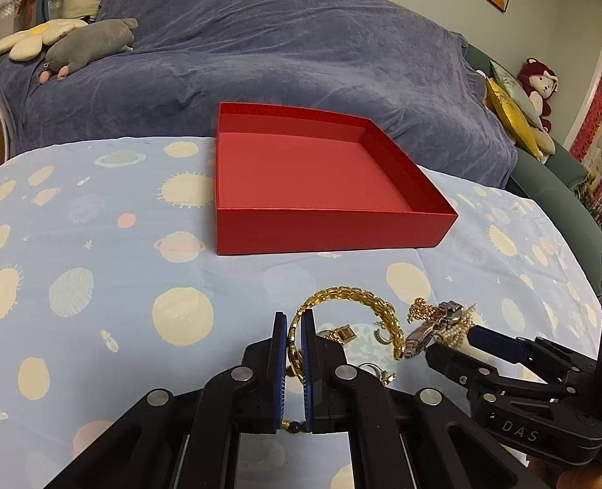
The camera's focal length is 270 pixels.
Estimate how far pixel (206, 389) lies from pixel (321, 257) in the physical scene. About 18.0cm.
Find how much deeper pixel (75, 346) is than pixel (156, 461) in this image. Pixel (75, 346) is farther by 8.9cm.
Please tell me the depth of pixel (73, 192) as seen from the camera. The camera is 22.4cm from pixel (73, 192).
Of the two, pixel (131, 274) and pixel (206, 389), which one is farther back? My answer is pixel (131, 274).
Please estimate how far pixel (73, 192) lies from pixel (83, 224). They're about 6.6cm apart.
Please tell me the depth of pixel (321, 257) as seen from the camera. Maybe 23.9cm.
